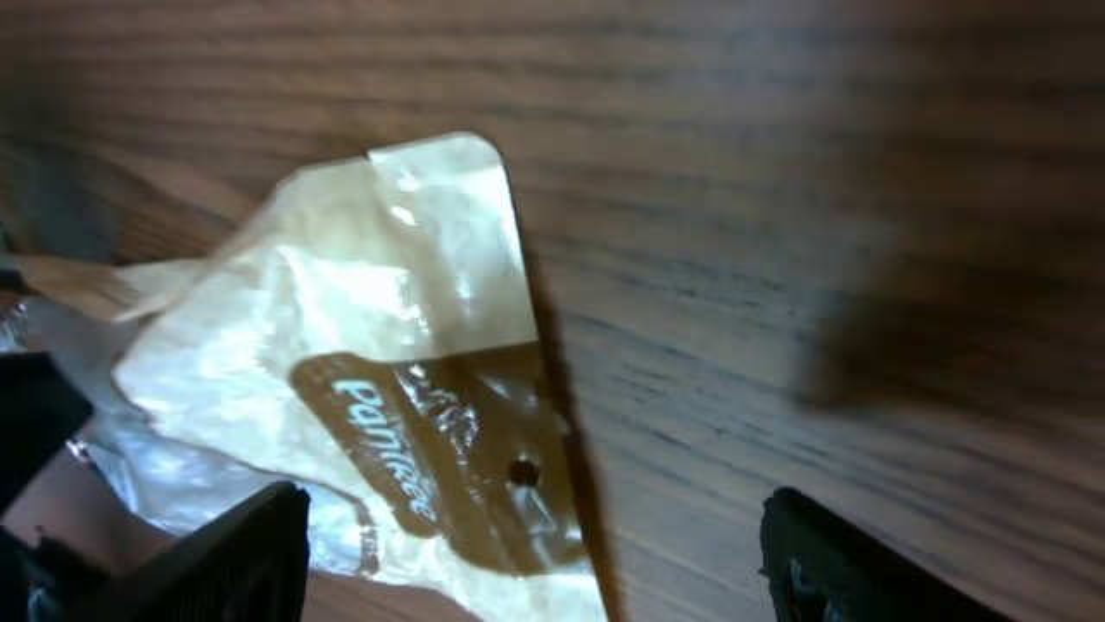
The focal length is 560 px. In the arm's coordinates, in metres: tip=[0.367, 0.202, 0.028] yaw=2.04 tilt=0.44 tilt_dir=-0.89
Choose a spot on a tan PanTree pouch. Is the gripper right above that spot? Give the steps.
Tan PanTree pouch: at (332, 360)
Where the gripper would land: (616, 393)
Error right in the image ≈ -0.066 m
Error up in the image ≈ 0.001 m
Image right, in the arm's axes = (cos(yaw), sin(yaw)) = (cos(2.04), sin(2.04)) = (-0.452, 0.892)
Image up, in the arm's axes = (-sin(yaw), cos(yaw)) = (-0.892, -0.452)
Move = error right · image right + error up · image up = -0.066 · (-0.452, 0.892) + 0.001 · (-0.892, -0.452) = (0.029, -0.059) m
Goal = tip + move = (0.367, 0.202) + (0.029, -0.059) = (0.396, 0.143) m
Length of the move = √(0.029² + (-0.059)²) = 0.066 m
Lined up (within 0.02 m)? 0.066 ≥ 0.02, so no
